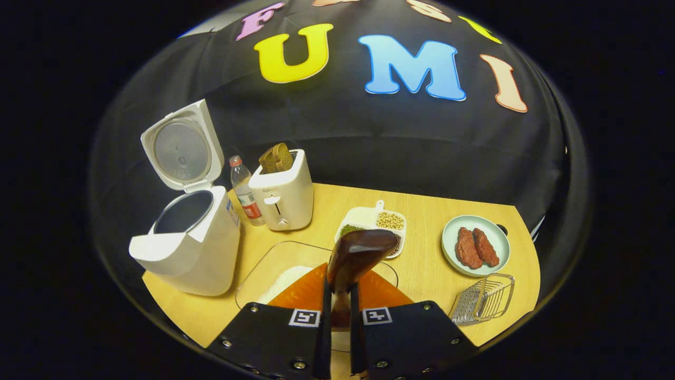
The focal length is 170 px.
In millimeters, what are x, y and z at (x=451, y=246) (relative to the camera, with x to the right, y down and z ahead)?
(260, 138, 310)

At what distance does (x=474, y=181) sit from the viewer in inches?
20.01

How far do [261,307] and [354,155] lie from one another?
1.956 feet

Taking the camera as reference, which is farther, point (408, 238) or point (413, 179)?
point (413, 179)

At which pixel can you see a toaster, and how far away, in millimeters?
(280, 193), 349 millimeters

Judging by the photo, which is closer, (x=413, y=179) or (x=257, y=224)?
(x=257, y=224)

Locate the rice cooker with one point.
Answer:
(184, 238)

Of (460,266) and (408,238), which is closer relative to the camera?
(460,266)

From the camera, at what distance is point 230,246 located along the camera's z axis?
1.012ft

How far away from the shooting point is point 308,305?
7.4cm

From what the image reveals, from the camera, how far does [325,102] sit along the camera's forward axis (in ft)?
1.672

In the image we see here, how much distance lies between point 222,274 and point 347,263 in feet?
1.044

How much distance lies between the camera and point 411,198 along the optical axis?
506 mm

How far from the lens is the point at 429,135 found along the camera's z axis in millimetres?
489

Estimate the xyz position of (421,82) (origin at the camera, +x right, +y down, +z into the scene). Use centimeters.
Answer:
(27.2, -41.8, 39.3)

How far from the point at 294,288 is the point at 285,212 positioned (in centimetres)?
30.5

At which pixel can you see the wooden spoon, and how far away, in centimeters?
[358, 256], 7.0 centimeters

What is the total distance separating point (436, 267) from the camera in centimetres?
28.4

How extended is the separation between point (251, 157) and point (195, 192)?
0.410m

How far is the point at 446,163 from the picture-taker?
518 mm
